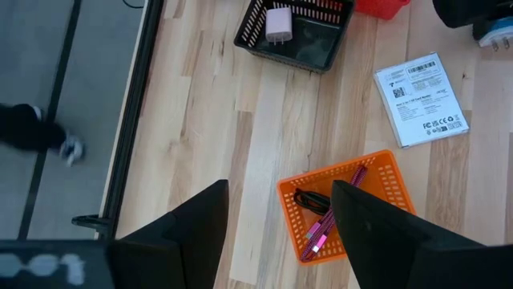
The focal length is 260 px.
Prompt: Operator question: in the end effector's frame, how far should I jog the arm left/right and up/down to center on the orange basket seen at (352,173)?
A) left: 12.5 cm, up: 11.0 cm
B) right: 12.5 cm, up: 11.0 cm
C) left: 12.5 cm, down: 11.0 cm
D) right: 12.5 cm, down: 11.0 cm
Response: D) right: 12.5 cm, down: 11.0 cm

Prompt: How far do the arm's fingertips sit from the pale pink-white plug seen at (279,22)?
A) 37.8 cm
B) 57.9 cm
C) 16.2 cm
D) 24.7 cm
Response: A) 37.8 cm

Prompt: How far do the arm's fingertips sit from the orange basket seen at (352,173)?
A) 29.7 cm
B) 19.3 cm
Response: A) 29.7 cm

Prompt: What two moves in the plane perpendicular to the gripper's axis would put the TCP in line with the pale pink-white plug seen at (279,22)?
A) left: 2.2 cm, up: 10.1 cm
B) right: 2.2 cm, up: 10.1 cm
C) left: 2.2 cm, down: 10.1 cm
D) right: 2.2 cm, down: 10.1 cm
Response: B) right: 2.2 cm, up: 10.1 cm

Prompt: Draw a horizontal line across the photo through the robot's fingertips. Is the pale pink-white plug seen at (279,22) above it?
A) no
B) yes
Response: B) yes

